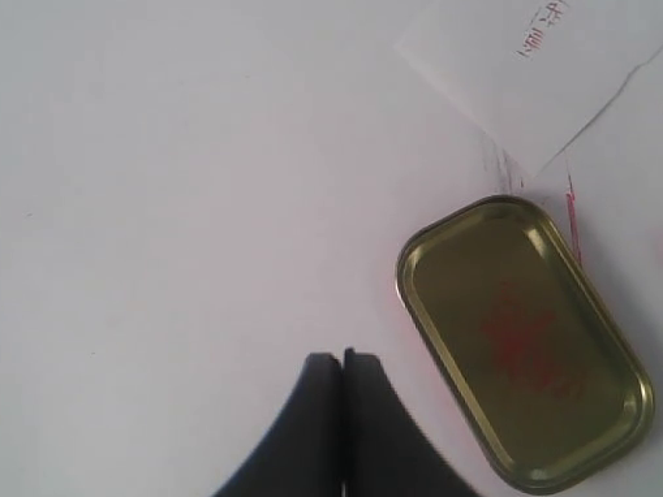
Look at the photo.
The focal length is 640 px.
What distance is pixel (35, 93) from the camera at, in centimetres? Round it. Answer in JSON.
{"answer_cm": 34}
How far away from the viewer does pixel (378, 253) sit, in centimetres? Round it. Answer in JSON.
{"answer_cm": 32}
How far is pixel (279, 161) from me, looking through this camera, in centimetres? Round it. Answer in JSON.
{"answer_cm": 33}
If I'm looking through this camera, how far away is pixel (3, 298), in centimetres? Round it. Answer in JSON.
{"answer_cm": 32}
